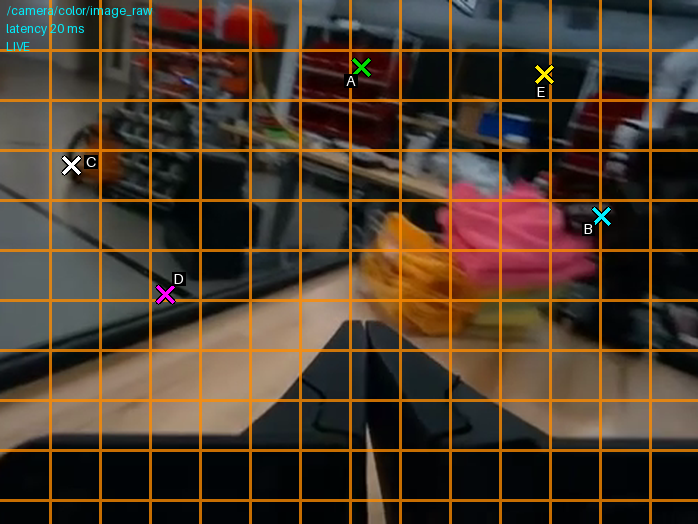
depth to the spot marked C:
3.71 metres
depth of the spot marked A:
4.02 metres
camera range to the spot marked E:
4.05 metres
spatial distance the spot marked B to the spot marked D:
2.19 metres
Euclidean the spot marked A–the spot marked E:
1.55 metres
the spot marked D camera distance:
2.36 metres
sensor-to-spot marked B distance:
0.58 metres
